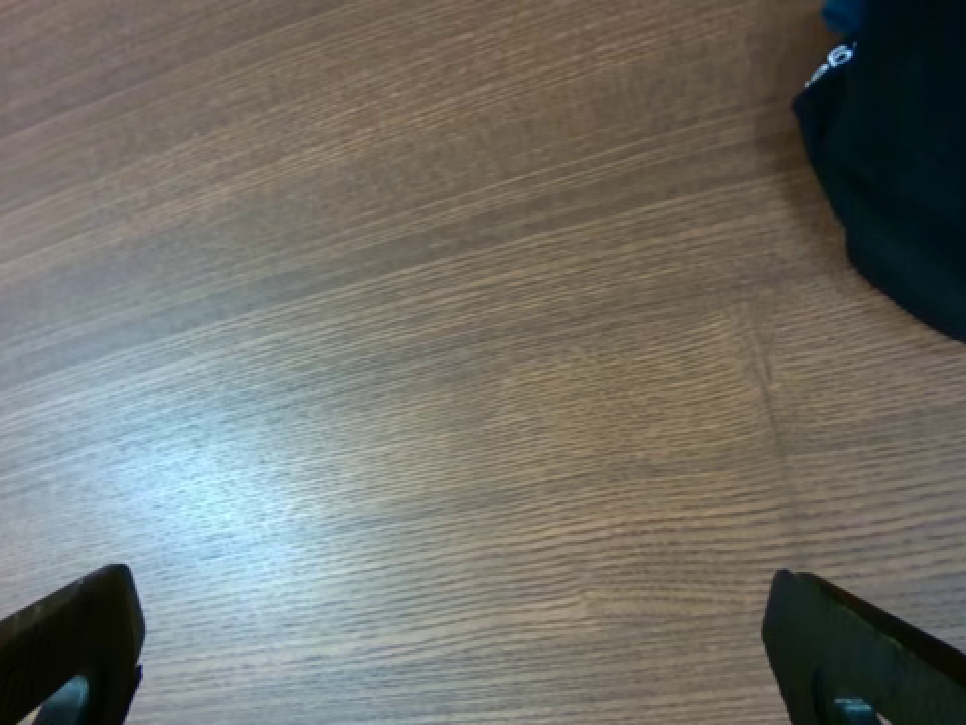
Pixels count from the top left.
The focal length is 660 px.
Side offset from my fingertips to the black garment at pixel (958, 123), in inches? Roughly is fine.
The lateral move that lines the hand up with the black garment at pixel (958, 123) is 6 in to the right.

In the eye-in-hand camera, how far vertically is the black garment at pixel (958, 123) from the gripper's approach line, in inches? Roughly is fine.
The up/down move of the end effector in its own frame that lines it up with the black garment at pixel (958, 123) is 2 in up.

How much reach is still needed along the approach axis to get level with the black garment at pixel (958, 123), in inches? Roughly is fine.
The black garment at pixel (958, 123) lies ahead of the gripper tips, along the gripper axis, by 6 in.

